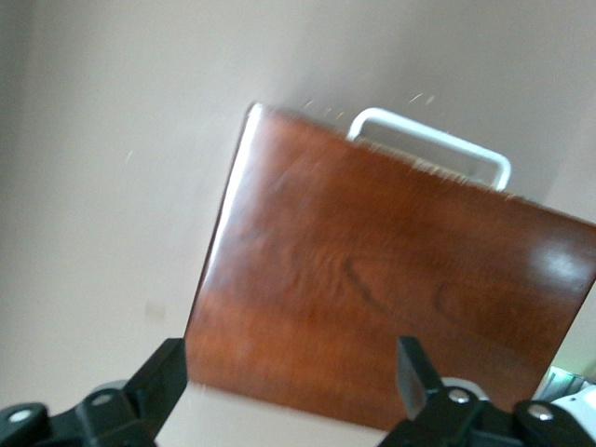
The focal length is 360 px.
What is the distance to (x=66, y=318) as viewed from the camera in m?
0.539

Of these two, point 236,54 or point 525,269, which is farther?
point 236,54

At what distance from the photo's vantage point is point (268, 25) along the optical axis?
458 millimetres

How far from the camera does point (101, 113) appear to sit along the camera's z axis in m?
0.474

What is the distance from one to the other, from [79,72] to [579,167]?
0.697 m

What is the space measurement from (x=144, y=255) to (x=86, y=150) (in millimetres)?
163

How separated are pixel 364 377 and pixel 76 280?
437 millimetres

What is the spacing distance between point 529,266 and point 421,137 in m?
0.241

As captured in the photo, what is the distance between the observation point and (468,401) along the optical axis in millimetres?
103

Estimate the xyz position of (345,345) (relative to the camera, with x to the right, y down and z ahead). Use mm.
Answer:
(40, 108, 328)

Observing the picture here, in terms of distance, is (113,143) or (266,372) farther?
(113,143)

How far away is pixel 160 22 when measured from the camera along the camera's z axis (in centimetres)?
45.2

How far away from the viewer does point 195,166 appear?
495 millimetres

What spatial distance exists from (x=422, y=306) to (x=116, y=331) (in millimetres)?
458

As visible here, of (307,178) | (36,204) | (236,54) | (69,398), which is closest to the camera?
(307,178)

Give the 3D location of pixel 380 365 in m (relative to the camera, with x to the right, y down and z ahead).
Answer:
(0.074, 0.128, 0.334)

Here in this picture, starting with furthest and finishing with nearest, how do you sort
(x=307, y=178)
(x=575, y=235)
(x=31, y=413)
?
(x=575, y=235), (x=307, y=178), (x=31, y=413)

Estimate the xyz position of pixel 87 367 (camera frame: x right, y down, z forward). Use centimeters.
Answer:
(-33.4, 21.9, 55.9)

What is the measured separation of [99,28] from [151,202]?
0.744 feet

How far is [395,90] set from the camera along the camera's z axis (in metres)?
0.482

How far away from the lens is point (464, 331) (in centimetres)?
33.2

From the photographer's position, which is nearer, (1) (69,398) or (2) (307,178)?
(2) (307,178)

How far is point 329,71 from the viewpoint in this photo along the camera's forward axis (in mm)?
473
